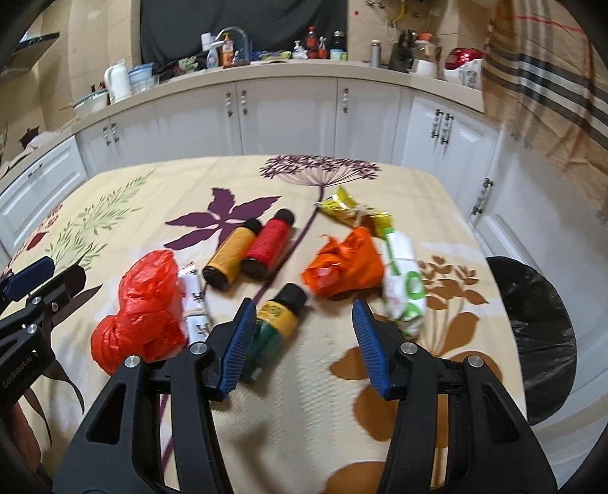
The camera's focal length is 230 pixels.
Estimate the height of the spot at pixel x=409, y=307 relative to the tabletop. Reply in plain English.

Relative to the tabletop, the height of the spot at pixel x=409, y=307 is 2.3 cm.

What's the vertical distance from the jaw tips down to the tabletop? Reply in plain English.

The fingertips are 2.3 cm off the tabletop.

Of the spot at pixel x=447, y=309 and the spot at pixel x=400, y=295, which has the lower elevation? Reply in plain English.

Of the spot at pixel x=447, y=309 and the spot at pixel x=400, y=295, the spot at pixel x=447, y=309 is lower.

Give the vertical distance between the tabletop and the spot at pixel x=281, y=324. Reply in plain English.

Relative to the tabletop, the height of the spot at pixel x=281, y=324 is 1.8 cm.

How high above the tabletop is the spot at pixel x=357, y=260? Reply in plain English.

The spot at pixel x=357, y=260 is 2.9 cm above the tabletop.

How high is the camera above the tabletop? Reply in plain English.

The lens's height over the tabletop is 13.8 cm.

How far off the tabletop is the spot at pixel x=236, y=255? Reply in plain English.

The spot at pixel x=236, y=255 is 1.8 cm above the tabletop.

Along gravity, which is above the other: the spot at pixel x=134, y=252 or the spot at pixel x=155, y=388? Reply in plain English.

Of the spot at pixel x=134, y=252 and the spot at pixel x=155, y=388, the spot at pixel x=155, y=388 is higher.

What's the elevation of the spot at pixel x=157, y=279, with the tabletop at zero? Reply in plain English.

Measured up from the tabletop, the spot at pixel x=157, y=279 is at 3.2 cm.

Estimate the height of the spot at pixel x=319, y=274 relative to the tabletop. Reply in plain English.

Measured up from the tabletop, the spot at pixel x=319, y=274 is at 2.7 cm.

